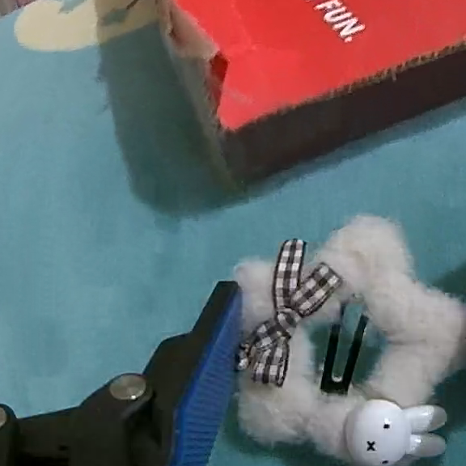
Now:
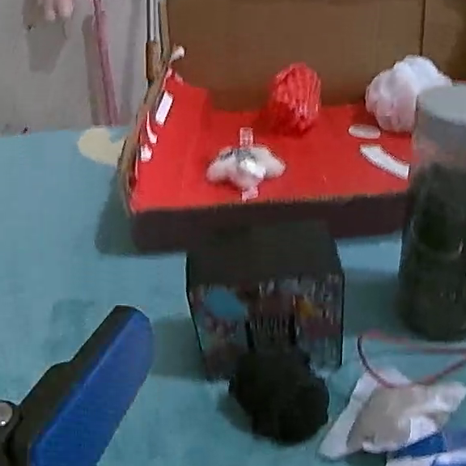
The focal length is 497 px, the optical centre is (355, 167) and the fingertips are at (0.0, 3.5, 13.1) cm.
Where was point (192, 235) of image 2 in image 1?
[325, 129]
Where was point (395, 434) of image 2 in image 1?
out of view
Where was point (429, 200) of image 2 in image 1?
out of view
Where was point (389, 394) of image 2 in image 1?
out of view
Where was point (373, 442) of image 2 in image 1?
out of view
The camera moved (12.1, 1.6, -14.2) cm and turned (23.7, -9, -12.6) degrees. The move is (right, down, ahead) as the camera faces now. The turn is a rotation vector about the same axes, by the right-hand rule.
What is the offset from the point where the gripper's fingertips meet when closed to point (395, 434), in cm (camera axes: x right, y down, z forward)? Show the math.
Same point in image 1: out of view, so can't triangulate
Estimated depth ~ 17.7 cm
Right of the camera ~ 1.6 cm
Down from the camera ~ 10.6 cm
From the fingertips = (right, down, depth) - fingertips = (1.6, 10.6, 17.7) - (0.0, 3.5, 13.1) = (1.6, 7.1, 4.6) cm
Would closing now pinch that exact spot? no
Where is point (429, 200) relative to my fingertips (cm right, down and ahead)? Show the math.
Same point in image 1: out of view, so can't triangulate
Estimated depth ~ 22.7 cm
Right of the camera = (x - centre x) * depth / focal length = (429 - 355) * 22.7 / 497 = 3.4 cm
Down from the camera = (y - centre y) * depth / focal length = (200 - 167) * 22.7 / 497 = 1.5 cm
From the fingertips = (right, down, depth) - fingertips = (3.4, 1.5, 22.7) - (0.0, 3.5, 13.1) = (3.4, -2.0, 9.6) cm
Would closing now pinch that exact spot? no
